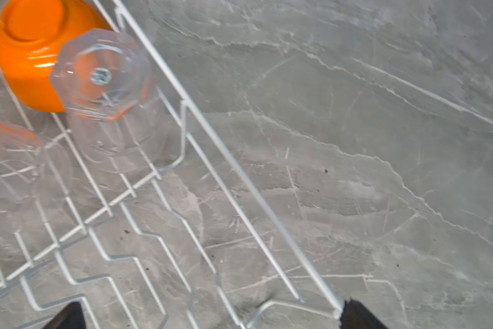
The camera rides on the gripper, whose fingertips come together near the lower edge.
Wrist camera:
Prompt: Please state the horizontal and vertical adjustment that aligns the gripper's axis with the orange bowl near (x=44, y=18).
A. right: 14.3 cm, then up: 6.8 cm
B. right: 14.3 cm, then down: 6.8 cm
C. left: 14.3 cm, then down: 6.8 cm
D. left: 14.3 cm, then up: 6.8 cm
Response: D. left: 14.3 cm, then up: 6.8 cm

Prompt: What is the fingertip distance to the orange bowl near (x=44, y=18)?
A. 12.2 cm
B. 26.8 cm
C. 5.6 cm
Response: B. 26.8 cm

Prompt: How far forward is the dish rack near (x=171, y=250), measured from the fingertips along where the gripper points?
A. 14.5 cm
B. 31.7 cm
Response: A. 14.5 cm

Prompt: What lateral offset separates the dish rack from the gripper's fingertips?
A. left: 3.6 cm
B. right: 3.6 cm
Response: A. left: 3.6 cm

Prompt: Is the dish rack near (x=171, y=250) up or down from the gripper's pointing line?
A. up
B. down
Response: B. down

